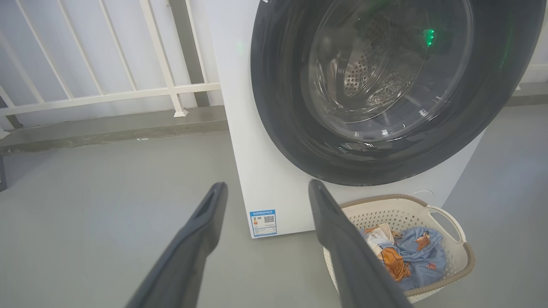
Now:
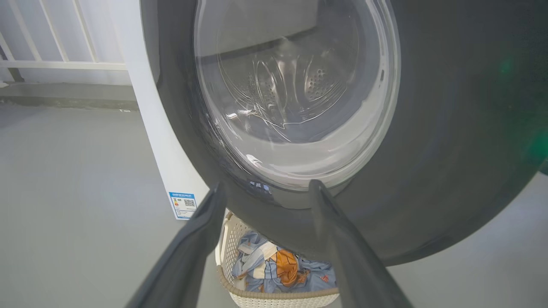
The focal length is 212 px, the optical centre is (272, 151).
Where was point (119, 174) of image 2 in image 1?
[167, 205]
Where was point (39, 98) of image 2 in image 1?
[46, 141]
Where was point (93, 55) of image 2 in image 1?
[100, 87]
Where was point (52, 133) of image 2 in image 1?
[72, 176]
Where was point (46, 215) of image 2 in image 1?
[107, 265]
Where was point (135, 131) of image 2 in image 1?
[162, 158]
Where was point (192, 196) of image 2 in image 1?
[273, 211]
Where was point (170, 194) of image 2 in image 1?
[250, 214]
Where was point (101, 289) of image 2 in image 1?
out of view
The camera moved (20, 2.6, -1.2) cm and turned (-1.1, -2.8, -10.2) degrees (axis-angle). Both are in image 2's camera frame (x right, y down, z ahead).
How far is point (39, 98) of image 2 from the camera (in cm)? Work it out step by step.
Match in image 1: (46, 141)
Lens distortion: too large to triangulate
Depth ≈ 105.8 cm
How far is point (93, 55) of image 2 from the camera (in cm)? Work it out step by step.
Match in image 1: (100, 87)
Lens distortion: too large to triangulate
Depth ≈ 102.7 cm
